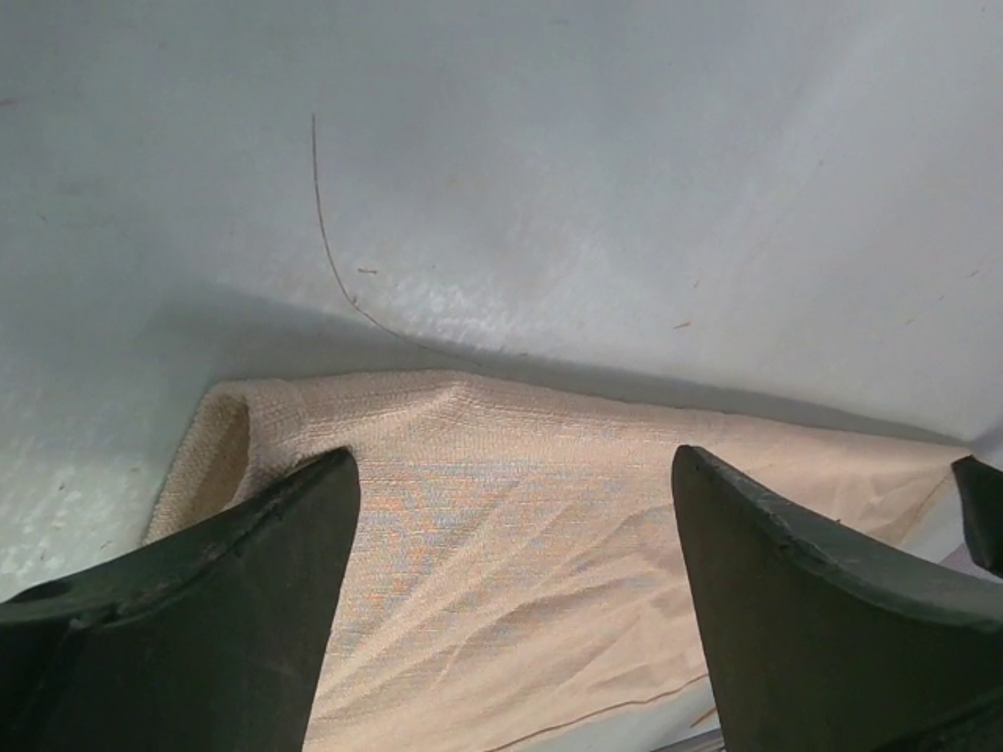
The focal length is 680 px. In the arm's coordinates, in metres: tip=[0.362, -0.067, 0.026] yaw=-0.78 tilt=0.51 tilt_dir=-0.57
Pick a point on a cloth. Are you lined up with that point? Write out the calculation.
Cloth: pixel (513, 630)
Spot straight below the gripper: (475, 420)
Offset right in the picture ≈ 0.013 m
Offset up in the picture ≈ -0.132 m
Picture right, in the arm's axes = (cos(yaw), sin(yaw)) = (cos(-0.78), sin(-0.78)) = (0.711, -0.703)
Picture up, in the arm's axes = (-sin(yaw), cos(yaw)) = (0.703, 0.711)
Move = offset right × picture right + offset up × picture up = 0.013 × (0.711, -0.703) + (-0.132) × (0.703, 0.711) = (-0.084, -0.103) m
Target = tip + move = (0.362, -0.067) + (-0.084, -0.103) = (0.278, -0.170) m
Distance to move = √((-0.084)² + (-0.103)²) = 0.133 m
Lined up (within 0.02 m)? 0.133 ≥ 0.02, so no
